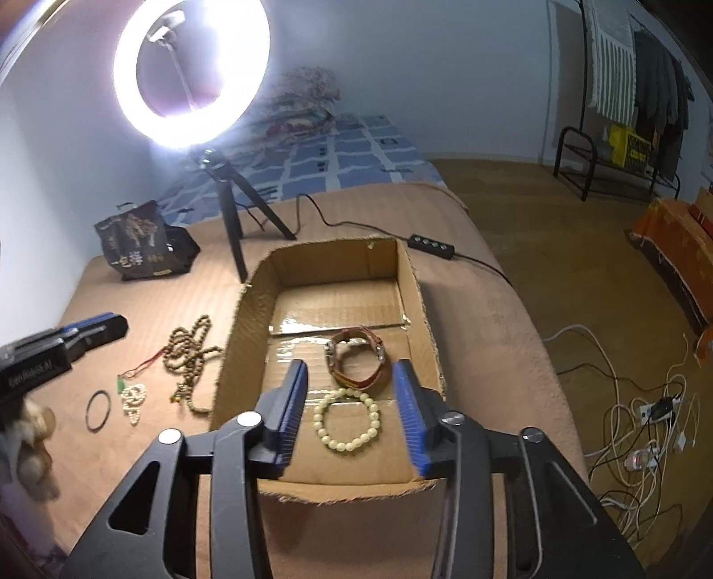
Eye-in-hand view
To reach the cardboard box at [305, 292], which way would the black snack bag at [145, 248] need to slide across the image, right or left?
Right
In this wrist-camera image, is the black snack bag at [145, 248] closer to the camera than the watch or farther from it?
Farther
Would the robot find the watch narrow enough for its fingers, which open to 6 in? Yes or no?
Yes
Which is it in the photo: is the black snack bag at [145, 248] to the left or to the right of the watch?
Left
